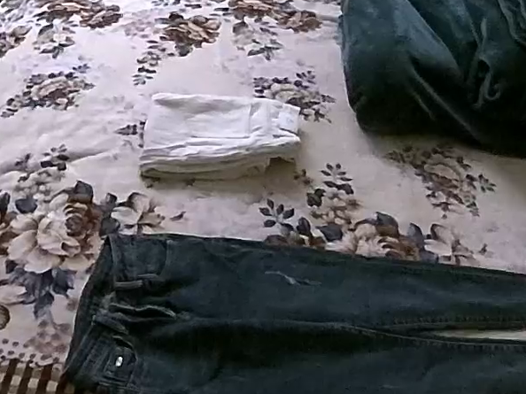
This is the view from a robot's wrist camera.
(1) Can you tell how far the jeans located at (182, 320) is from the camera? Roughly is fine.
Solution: 79 cm
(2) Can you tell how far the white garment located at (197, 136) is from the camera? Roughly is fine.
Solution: 102 cm
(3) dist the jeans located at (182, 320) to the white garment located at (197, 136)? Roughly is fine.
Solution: 39 cm
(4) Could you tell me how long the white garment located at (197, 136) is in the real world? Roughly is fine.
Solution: 30 cm
